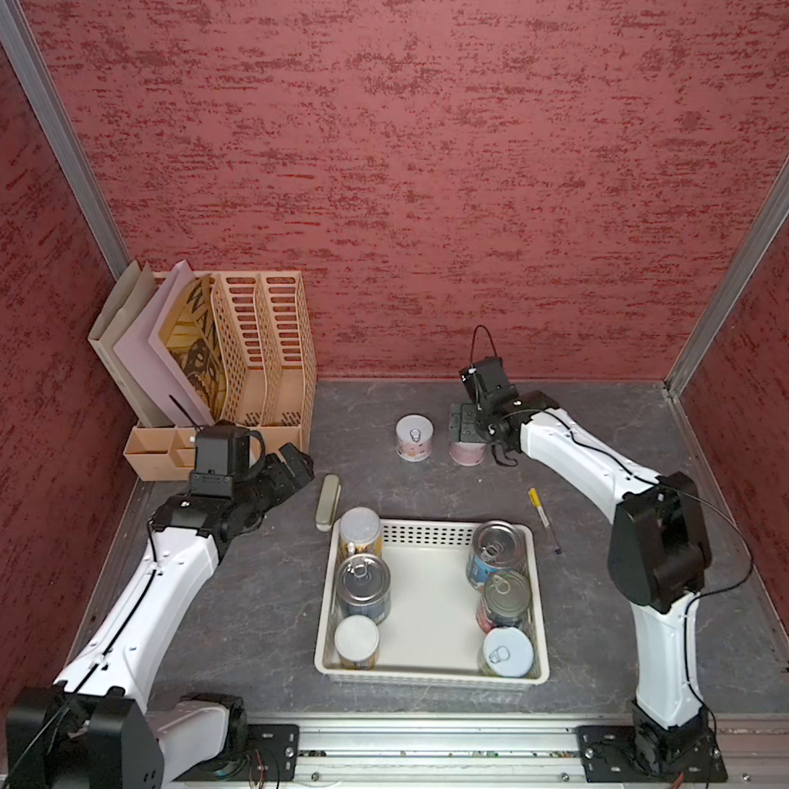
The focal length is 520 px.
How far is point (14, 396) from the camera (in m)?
0.755
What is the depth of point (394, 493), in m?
1.039
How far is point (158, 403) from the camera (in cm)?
97.7
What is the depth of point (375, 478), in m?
1.059
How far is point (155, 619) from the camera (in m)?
0.469
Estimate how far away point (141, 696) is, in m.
0.434
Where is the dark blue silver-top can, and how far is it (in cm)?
(362, 577), 81.5 cm
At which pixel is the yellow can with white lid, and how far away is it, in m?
(360, 533), 0.827 m
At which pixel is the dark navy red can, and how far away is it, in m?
(507, 601), 0.798 m
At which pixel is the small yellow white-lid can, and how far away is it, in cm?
(356, 639), 78.6 cm
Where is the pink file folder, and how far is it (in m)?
(152, 377), 0.958 m
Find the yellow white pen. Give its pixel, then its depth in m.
(535, 496), 1.028 m
